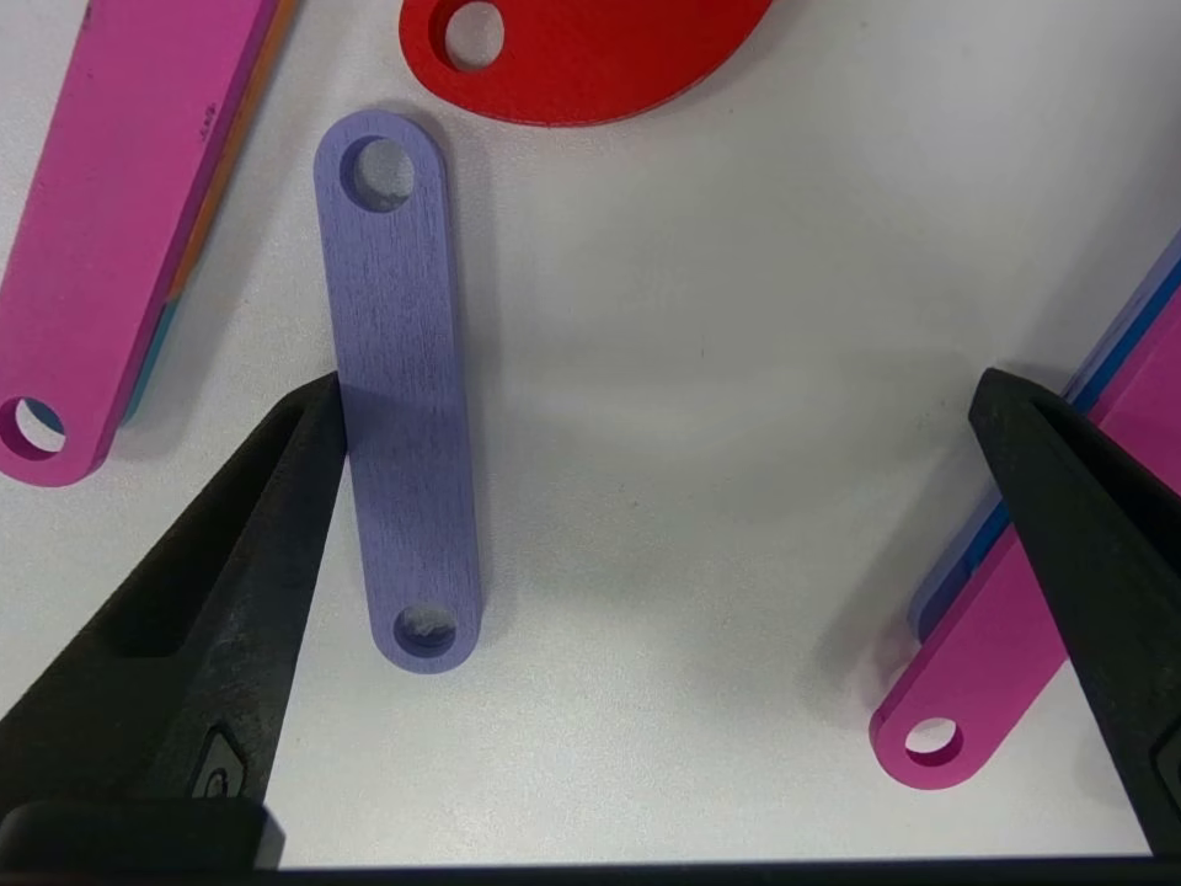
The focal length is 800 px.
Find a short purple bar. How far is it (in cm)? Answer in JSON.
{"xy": [399, 388], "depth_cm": 11.9}
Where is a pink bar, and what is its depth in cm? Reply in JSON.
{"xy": [116, 227], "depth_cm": 10.8}
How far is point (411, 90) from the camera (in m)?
0.113
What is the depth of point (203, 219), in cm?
11.3
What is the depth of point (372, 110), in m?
0.108
